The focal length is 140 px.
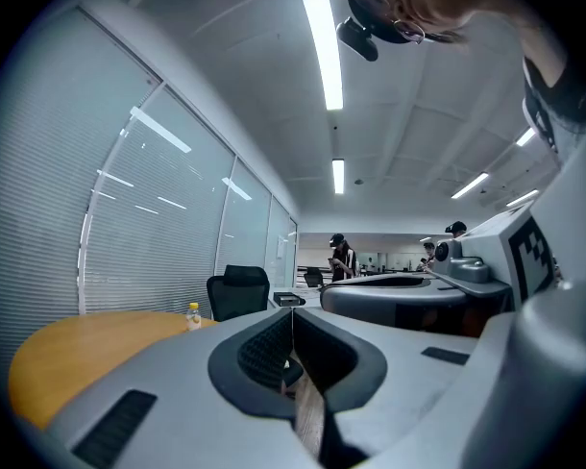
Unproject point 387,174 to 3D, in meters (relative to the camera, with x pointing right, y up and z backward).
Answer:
(2.546, 1.626, -3.374)

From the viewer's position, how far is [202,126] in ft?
3.424

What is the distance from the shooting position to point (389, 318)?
0.072 meters

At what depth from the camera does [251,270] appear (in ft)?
3.586

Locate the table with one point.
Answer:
(72, 347)

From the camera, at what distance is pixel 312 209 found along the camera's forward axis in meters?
4.246

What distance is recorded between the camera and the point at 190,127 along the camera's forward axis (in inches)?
36.63

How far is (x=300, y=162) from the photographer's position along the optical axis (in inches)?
126.71

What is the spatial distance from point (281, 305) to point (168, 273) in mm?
959

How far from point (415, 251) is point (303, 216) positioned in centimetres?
429.1

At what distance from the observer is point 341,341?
0.061 m

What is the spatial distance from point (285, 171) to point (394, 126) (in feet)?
7.854

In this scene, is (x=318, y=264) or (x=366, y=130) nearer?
(x=366, y=130)

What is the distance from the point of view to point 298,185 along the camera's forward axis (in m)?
3.989

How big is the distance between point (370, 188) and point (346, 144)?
1845mm

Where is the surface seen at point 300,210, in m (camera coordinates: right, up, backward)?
(0.215, 0.706, -4.306)

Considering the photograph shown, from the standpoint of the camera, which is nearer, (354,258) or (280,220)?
(354,258)
